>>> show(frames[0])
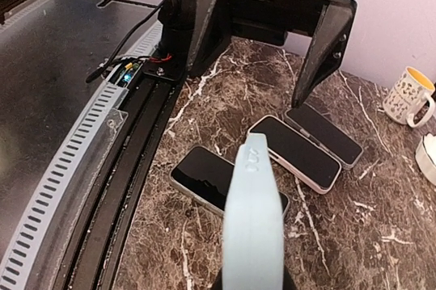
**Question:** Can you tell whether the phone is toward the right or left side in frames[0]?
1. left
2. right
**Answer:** 2.

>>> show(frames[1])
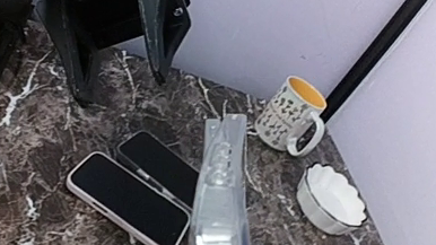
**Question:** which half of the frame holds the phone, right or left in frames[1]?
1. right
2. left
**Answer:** 2.

